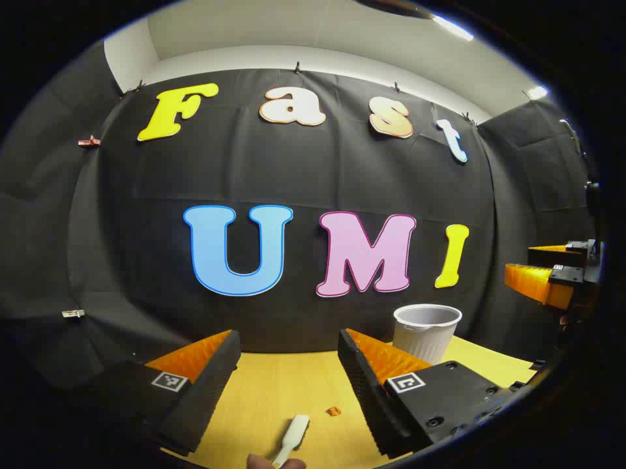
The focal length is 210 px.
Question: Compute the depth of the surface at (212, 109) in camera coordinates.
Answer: 52.8 cm

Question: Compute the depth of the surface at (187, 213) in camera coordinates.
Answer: 49.8 cm

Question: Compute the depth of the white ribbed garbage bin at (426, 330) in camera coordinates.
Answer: 43.0 cm

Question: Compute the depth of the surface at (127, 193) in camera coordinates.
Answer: 46.0 cm

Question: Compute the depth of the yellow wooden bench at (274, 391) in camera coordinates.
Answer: 37.7 cm

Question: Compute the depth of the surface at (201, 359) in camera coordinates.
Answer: 8.3 cm

